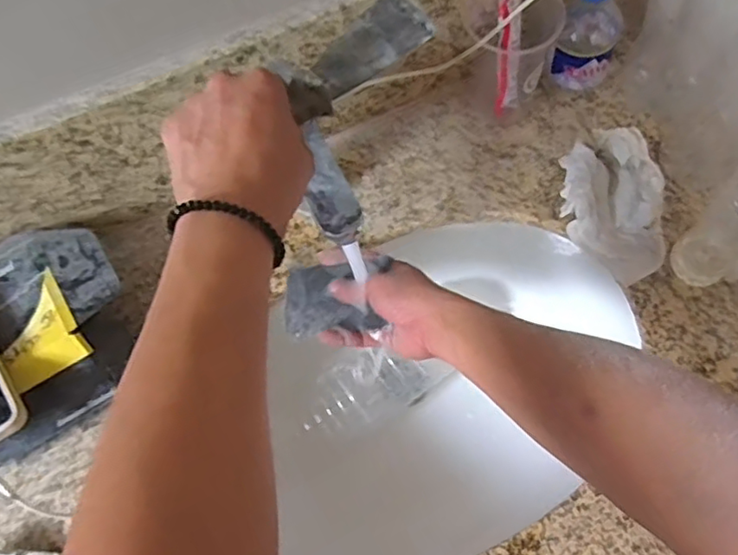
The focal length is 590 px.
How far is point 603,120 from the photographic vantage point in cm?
66.0

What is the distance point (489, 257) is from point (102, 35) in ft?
1.419

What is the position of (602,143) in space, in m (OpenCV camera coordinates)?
(0.245, -0.136, 0.611)

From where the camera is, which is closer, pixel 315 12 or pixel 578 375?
pixel 578 375

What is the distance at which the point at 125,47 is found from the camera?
0.525 meters

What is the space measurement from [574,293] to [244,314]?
48.0 cm

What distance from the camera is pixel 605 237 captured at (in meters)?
0.578

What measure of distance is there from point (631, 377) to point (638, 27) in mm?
509

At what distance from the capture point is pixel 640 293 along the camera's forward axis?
565 millimetres

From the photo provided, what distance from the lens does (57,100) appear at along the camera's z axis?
1.755 ft

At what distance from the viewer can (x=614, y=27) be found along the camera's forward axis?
0.644 meters

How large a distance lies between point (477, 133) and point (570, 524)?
42.4 centimetres

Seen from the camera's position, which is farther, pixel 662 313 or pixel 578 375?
pixel 662 313

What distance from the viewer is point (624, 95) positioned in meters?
0.695

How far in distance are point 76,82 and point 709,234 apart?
0.589 metres

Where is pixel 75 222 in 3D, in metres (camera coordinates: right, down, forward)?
(-0.275, -0.046, 0.619)

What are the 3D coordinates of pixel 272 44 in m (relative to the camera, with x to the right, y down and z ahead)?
(-0.077, -0.195, 0.556)

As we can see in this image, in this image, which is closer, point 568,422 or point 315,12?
point 568,422

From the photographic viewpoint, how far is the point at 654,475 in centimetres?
28.6

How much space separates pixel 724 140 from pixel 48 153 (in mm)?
656

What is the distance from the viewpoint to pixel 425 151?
2.181 ft

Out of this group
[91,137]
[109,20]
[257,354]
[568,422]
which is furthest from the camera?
[91,137]

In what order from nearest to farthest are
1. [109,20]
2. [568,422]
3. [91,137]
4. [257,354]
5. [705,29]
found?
[257,354] → [568,422] → [109,20] → [91,137] → [705,29]
